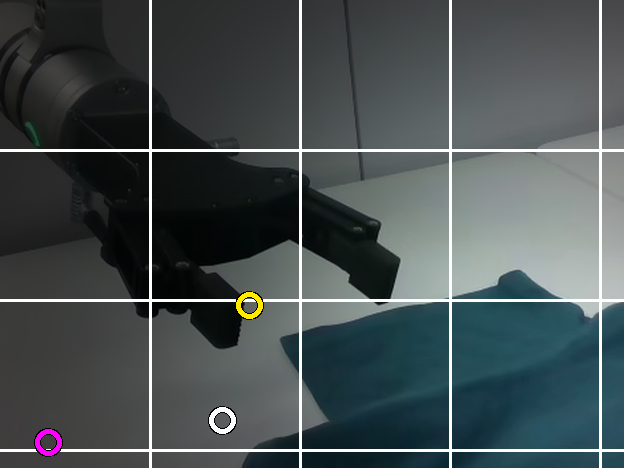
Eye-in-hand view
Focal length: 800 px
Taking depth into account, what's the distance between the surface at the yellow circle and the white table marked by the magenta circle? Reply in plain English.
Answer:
The white table marked by the magenta circle lies at a distance from the surface at the yellow circle of about 0.186 m.
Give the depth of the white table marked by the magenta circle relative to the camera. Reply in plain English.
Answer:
As far as I can tell, the white table marked by the magenta circle is 0.489 m from the camera.
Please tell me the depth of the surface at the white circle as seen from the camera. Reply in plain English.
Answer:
In this image, the depth of the surface at the white circle is roughly 0.487 m.
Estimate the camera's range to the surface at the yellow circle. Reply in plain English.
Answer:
From the lens, the surface at the yellow circle is about 0.620 m away.
